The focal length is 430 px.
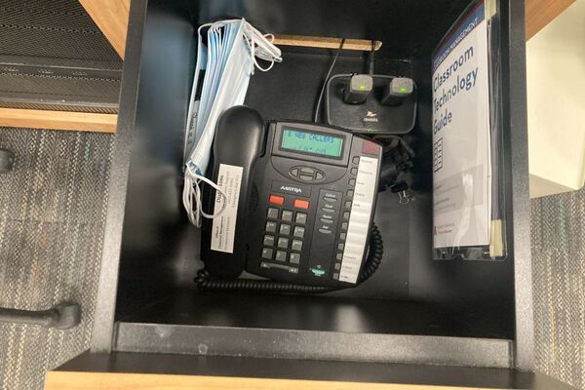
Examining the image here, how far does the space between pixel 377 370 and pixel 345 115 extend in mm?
446

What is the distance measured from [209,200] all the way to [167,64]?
195 millimetres

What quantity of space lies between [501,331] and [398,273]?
0.30m

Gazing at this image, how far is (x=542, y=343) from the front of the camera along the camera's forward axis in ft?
3.58

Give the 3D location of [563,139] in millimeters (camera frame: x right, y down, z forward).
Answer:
(497, -101, 784)

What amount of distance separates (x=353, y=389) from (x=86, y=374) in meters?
0.22

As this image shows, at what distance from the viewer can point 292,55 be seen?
0.78 meters

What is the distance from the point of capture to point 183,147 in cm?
68

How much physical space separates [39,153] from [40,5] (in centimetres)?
66

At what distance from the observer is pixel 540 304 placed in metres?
1.10

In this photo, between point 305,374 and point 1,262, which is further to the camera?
point 1,262

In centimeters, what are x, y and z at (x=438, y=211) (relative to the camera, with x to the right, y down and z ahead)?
(21, 2, 62)

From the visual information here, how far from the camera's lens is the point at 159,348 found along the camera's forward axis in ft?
1.33

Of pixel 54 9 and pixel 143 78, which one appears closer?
pixel 143 78

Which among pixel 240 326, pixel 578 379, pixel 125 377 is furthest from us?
pixel 578 379

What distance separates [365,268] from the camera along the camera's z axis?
0.71 m

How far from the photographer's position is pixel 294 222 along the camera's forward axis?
0.64m

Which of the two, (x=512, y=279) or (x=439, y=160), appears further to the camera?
(x=439, y=160)

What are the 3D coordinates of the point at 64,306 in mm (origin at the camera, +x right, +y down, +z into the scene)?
(-541, 265, 1013)

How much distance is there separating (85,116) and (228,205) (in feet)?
1.99

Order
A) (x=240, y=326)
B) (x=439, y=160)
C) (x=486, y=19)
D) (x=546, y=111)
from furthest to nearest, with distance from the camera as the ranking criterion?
(x=546, y=111) → (x=439, y=160) → (x=486, y=19) → (x=240, y=326)

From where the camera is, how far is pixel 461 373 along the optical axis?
0.39 meters

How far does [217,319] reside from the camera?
0.46 metres
